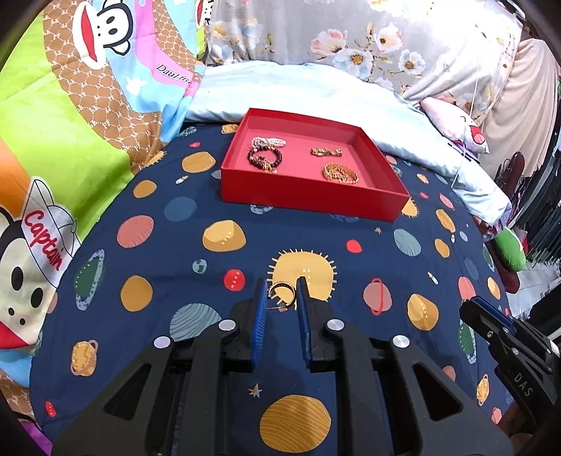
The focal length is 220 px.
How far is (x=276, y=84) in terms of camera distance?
2.026 ft

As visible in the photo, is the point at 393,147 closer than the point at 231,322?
No

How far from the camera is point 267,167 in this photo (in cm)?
31.3

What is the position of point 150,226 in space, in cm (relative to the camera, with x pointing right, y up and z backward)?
(-15.0, 0.2, -21.5)

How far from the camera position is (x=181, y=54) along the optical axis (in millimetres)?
446

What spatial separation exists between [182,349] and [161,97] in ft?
1.50

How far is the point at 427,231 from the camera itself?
11.25 inches

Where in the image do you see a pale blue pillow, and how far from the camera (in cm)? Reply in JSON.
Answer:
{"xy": [351, 102], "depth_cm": 63.1}

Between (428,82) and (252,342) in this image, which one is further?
(428,82)

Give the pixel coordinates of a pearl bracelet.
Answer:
(268, 142)

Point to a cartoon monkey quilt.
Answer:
(70, 123)

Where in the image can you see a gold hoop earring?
(283, 296)

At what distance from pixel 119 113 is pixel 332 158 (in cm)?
40.9

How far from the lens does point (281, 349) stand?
156 mm

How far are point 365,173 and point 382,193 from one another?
13.3 cm

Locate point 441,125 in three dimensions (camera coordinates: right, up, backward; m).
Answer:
(0.812, 0.519, -0.773)

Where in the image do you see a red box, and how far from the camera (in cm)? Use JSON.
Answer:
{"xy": [309, 198], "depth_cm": 25.1}

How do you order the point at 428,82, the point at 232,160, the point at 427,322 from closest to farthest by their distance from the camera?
the point at 427,322
the point at 232,160
the point at 428,82

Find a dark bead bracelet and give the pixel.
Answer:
(265, 160)

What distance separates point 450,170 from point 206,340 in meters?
0.67

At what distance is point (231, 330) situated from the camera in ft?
0.23

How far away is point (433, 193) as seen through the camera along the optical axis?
37.9 cm

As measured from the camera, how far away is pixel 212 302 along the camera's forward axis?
0.17 m
